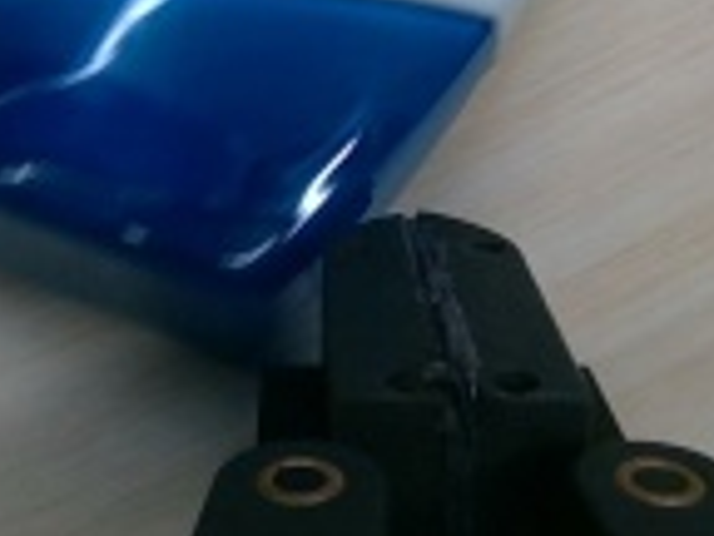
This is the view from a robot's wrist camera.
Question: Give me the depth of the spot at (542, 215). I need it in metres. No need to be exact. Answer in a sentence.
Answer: In this image, the depth of the spot at (542, 215) is roughly 0.13 metres.

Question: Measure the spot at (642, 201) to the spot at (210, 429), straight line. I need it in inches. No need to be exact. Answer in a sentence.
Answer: In the real scene, the spot at (642, 201) and the spot at (210, 429) are separated by 2 inches, point to point.

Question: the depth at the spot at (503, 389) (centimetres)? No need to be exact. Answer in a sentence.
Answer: The distance from the camera to the spot at (503, 389) is 8 centimetres.

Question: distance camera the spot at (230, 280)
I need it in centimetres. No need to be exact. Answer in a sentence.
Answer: Measured from the camera, the spot at (230, 280) is 10 centimetres away.

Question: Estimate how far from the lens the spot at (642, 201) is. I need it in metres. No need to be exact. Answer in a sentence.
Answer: From where the picture was taken, the spot at (642, 201) is about 0.13 metres away.

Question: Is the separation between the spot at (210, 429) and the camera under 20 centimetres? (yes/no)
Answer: yes

